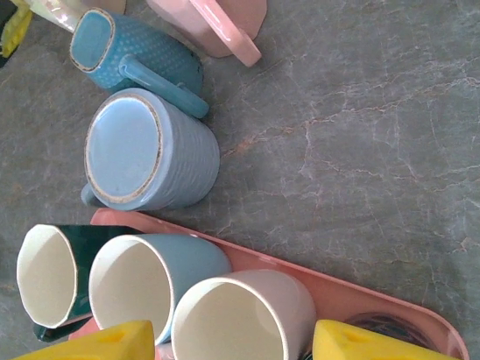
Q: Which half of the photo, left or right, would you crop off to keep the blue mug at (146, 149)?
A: right
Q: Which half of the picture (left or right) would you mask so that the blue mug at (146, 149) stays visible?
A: right
